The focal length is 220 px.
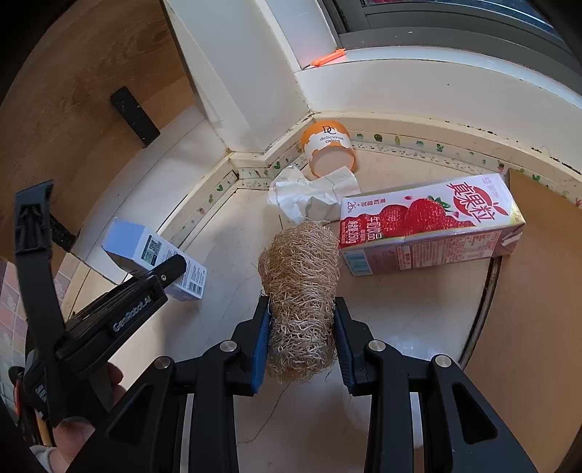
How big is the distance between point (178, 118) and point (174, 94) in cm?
4.0

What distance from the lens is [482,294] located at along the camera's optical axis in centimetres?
14.6

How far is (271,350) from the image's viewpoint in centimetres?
9.6

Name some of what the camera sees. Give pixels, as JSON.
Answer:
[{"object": "skirting", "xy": [259, 161]}, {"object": "strawberry milk carton", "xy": [429, 225]}, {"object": "wooden panel", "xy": [527, 291]}, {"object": "tipped orange paper cup", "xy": [329, 149]}]

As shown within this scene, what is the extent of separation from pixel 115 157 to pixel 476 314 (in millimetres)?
450

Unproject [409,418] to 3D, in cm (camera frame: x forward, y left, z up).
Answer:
(4.2, -3.0, -4.6)

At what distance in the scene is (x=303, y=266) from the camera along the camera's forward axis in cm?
11.3

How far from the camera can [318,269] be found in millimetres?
114

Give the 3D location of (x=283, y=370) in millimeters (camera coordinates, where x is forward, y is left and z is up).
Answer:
(95, 6, -57)

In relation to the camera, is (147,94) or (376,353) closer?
(376,353)

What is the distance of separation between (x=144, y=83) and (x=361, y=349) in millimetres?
358

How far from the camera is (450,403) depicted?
0.044m

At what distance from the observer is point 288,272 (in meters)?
0.112

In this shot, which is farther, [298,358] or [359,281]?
[359,281]

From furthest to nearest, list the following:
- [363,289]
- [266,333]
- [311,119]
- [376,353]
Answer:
[311,119] → [363,289] → [266,333] → [376,353]

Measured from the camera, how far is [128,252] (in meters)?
0.151

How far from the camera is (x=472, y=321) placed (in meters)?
0.139
